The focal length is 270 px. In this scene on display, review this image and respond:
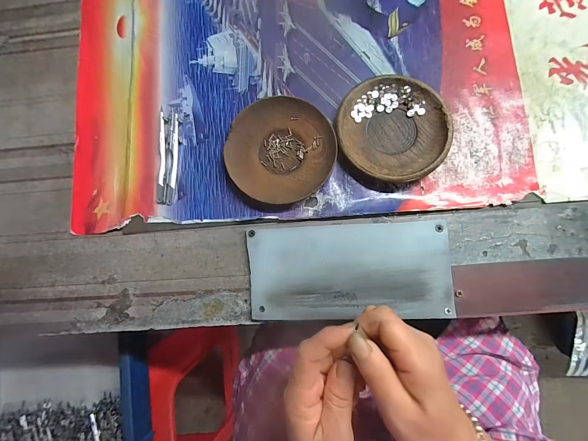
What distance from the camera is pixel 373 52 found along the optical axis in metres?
0.31

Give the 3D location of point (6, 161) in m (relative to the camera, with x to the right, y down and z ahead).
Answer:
(-0.348, -0.071, 0.331)

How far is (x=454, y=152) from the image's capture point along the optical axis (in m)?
0.29

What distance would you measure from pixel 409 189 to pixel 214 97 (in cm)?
24.3

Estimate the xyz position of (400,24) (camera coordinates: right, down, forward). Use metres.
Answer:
(0.122, -0.223, 0.311)

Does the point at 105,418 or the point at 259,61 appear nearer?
the point at 259,61

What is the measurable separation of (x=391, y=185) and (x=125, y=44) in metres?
0.36

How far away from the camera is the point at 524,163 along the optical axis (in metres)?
0.28

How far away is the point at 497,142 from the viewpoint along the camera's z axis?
11.18 inches

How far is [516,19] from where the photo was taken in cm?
29.8

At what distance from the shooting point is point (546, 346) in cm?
80.0

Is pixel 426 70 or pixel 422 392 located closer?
pixel 422 392

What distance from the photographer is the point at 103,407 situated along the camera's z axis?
42.3 cm

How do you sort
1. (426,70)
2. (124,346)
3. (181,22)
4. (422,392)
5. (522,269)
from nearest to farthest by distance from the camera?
1. (422,392)
2. (522,269)
3. (426,70)
4. (181,22)
5. (124,346)

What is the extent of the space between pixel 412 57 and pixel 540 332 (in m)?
0.93

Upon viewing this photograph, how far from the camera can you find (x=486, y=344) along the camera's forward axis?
0.33 metres

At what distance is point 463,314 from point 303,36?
346mm

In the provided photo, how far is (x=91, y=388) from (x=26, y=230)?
11.72 inches

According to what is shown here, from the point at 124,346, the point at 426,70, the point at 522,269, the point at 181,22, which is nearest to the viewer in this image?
the point at 522,269

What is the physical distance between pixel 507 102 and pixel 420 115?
94 millimetres

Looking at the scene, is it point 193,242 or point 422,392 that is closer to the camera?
point 422,392

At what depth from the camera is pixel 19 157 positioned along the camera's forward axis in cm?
32.9

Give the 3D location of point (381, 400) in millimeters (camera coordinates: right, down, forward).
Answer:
(62, 127, 192)
